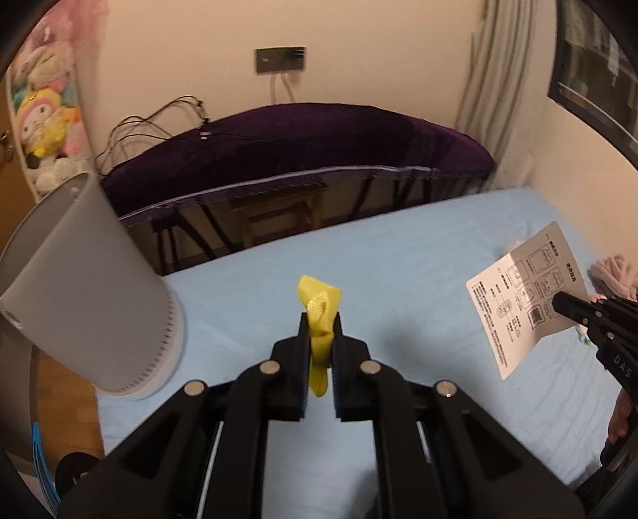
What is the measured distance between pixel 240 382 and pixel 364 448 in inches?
11.96

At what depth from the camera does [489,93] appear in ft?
2.472

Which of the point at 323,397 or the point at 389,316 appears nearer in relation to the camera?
the point at 323,397

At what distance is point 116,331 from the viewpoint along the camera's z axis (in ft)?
0.666

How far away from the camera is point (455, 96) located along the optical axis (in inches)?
35.66

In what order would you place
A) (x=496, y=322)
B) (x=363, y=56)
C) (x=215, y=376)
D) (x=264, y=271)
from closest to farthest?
(x=496, y=322) → (x=215, y=376) → (x=264, y=271) → (x=363, y=56)

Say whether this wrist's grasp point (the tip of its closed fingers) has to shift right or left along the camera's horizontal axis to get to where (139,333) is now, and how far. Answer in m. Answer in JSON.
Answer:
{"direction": "left", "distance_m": 0.235}

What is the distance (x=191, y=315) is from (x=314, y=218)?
60.0 cm

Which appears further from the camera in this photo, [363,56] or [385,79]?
[385,79]

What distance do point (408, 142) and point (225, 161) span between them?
0.551 meters

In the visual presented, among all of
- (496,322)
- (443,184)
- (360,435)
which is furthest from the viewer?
(443,184)

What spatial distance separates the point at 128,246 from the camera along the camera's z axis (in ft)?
0.811

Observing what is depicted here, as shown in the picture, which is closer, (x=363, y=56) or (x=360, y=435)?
(x=360, y=435)

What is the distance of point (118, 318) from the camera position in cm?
20.7

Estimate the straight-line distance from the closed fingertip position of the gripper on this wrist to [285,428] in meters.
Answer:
0.250

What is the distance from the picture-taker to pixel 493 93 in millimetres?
730

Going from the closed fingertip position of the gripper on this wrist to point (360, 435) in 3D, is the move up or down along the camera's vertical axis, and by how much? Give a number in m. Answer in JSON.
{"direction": "down", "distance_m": 0.208}

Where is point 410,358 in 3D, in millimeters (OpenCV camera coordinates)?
(141, 157, 347)

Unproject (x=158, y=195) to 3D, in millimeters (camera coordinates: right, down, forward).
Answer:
(-409, -159, 503)

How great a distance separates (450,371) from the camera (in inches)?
12.89

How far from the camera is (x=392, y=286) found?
44.2 centimetres

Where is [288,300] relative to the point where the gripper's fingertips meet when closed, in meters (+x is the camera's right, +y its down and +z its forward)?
(-0.057, 0.037, 0.284)

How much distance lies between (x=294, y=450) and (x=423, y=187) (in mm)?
985

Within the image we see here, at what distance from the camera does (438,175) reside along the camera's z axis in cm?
80.3

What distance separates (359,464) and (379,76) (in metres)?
1.127

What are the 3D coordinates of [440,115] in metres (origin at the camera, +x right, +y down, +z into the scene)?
(0.604, -0.727, 0.972)

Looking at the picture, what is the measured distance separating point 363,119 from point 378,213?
0.684 metres
